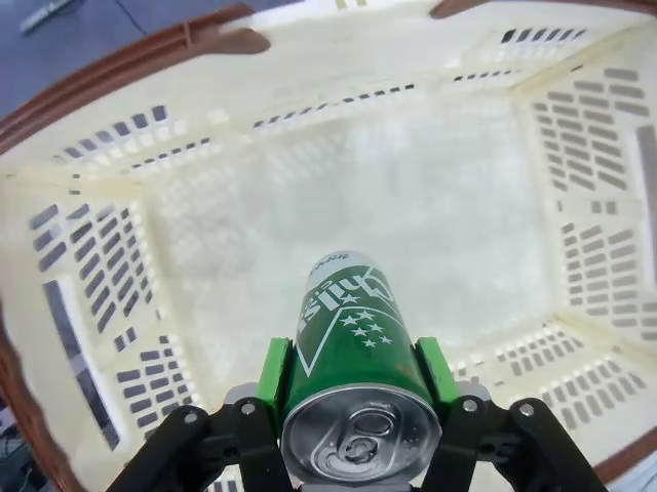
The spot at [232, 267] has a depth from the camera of 315 millimetres.
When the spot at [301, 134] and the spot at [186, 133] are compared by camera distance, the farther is the spot at [301, 134].
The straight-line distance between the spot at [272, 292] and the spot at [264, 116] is 153 millimetres.
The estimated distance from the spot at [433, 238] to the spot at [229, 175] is 184 millimetres.
